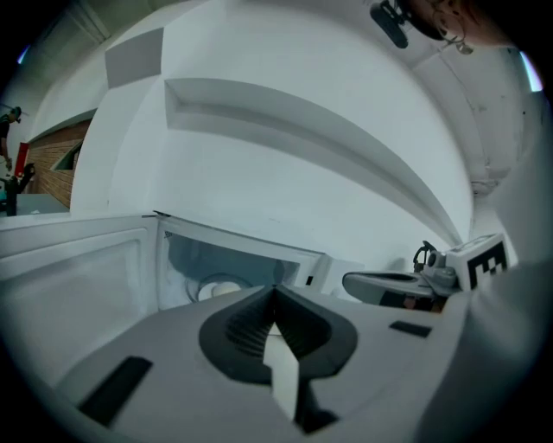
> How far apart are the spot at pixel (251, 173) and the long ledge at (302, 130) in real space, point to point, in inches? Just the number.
12.1
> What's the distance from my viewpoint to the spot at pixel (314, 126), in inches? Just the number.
19.0
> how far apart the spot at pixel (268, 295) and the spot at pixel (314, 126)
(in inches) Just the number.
24.8
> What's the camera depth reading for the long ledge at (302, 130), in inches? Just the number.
20.1
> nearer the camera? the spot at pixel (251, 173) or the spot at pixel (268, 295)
spot at pixel (268, 295)
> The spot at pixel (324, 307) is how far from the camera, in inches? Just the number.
2.4
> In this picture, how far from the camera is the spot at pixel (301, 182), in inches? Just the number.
20.9
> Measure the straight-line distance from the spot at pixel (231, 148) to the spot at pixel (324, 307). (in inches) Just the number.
22.4
